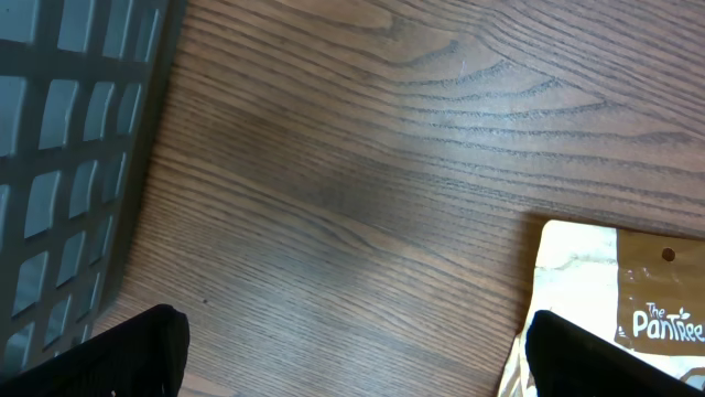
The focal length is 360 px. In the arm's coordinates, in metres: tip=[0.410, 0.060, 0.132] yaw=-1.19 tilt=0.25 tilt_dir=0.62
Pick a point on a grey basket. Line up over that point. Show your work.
Grey basket: at (86, 49)
Spot straight below the gripper: (365, 206)
Error right in the picture ≈ -0.101 m
Error up in the picture ≈ 0.079 m
Picture right, in the arm's axes = (cos(yaw), sin(yaw)) = (cos(-1.19), sin(-1.19)) = (0.372, -0.928)
Picture up, in the arm's axes = (-sin(yaw), cos(yaw)) = (0.928, 0.372)
Move = error right × picture right + error up × picture up = -0.101 × (0.372, -0.928) + 0.079 × (0.928, 0.372) = (0.036, 0.123) m
New position = tip + move = (0.410, 0.060) + (0.036, 0.123) = (0.446, 0.183) m
Distance to move = √(0.036² + 0.123²) = 0.128 m
Lined up to begin with (within 0.02 m)? 0.128 ≥ 0.02, so no
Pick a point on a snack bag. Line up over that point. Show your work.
Snack bag: at (620, 277)
Spot straight below the gripper: (365, 206)
Error right in the picture ≈ 0.144 m
Error up in the picture ≈ -0.030 m
Picture right, in the arm's axes = (cos(yaw), sin(yaw)) = (cos(-1.19), sin(-1.19)) = (0.372, -0.928)
Picture up, in the arm's axes = (-sin(yaw), cos(yaw)) = (0.928, 0.372)
Move = error right × picture right + error up × picture up = 0.144 × (0.372, -0.928) + (-0.030) × (0.928, 0.372) = (0.026, -0.145) m
New position = tip + move = (0.410, 0.060) + (0.026, -0.145) = (0.436, -0.085) m
Distance to move = √(0.026² + (-0.145)²) = 0.147 m
Lined up to begin with (within 0.02 m)? 0.147 ≥ 0.02, so no
